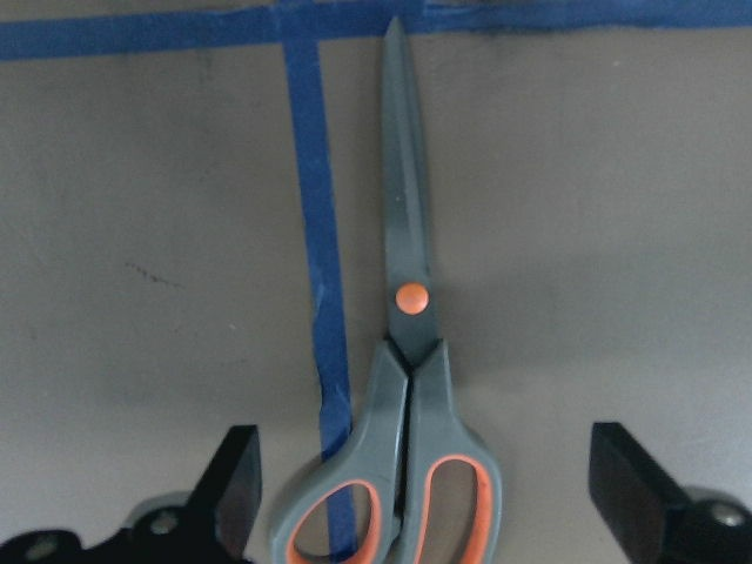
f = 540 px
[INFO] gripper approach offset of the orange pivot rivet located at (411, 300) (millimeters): 15
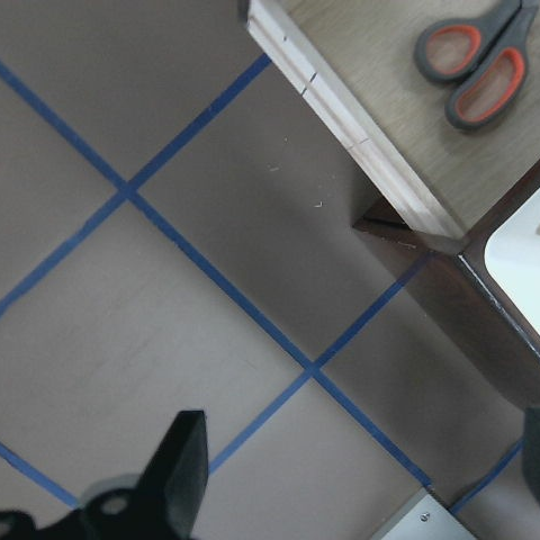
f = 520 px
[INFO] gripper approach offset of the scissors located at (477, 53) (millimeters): 204
